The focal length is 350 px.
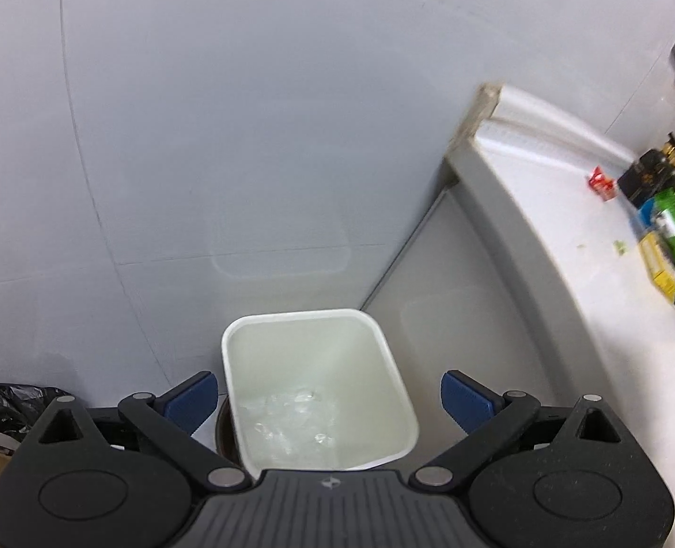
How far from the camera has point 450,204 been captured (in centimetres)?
32.0

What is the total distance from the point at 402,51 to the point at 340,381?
466mm

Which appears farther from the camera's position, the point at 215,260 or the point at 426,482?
the point at 215,260

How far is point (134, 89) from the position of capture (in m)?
0.16

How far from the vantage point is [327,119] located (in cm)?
23.6

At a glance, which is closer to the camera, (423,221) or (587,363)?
(587,363)

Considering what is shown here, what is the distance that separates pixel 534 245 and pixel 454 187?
0.11m

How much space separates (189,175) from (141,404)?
198 millimetres

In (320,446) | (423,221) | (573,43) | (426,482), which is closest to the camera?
(426,482)

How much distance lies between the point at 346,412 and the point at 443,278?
0.957ft

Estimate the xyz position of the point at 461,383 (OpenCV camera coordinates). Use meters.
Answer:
(0.045, 0.040, 0.117)

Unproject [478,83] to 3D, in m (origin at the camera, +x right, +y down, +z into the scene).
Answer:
(0.116, -0.158, 0.240)

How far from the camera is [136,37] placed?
0.448 feet

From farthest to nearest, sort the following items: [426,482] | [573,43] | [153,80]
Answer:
1. [573,43]
2. [153,80]
3. [426,482]

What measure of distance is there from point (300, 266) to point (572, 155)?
36.4cm

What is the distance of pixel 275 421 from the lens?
1.832 ft

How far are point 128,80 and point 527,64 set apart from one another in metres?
0.31

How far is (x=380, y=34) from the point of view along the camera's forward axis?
18.6 cm

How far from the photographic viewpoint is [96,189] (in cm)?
20.9

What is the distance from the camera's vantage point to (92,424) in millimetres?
64

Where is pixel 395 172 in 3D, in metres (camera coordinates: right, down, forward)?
(0.053, -0.093, 0.305)

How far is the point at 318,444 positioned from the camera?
0.56 metres
